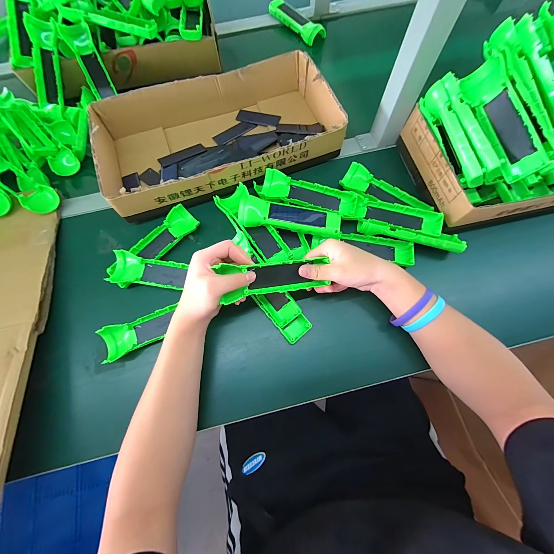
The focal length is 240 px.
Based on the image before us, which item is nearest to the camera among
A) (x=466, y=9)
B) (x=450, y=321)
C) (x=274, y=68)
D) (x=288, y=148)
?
(x=450, y=321)

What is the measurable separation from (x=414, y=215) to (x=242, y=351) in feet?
1.17

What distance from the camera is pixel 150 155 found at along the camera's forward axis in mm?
481

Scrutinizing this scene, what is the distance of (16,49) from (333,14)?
72.6 centimetres

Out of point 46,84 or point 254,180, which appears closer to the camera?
point 254,180

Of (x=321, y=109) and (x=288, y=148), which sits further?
(x=321, y=109)

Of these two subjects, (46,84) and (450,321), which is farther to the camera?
(46,84)

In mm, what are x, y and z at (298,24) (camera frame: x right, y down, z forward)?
(53, -619, 599)

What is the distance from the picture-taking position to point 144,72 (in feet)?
1.79

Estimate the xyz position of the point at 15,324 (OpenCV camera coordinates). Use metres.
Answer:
(-0.385, 0.071, 0.361)

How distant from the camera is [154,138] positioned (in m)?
0.50

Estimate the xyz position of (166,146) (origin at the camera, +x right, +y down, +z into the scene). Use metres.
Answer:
(-0.222, -0.261, 0.490)

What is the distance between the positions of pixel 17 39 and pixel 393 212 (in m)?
0.81

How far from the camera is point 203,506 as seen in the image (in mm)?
1018

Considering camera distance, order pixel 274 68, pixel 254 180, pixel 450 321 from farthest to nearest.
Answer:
pixel 274 68
pixel 254 180
pixel 450 321

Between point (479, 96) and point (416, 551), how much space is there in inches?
21.44

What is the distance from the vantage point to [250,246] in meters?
0.38

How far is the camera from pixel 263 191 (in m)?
0.43

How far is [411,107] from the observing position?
41.3 centimetres

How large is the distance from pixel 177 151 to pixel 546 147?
1.860 feet

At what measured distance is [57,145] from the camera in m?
0.47

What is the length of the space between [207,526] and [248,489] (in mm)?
896

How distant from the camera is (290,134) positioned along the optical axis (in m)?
0.48
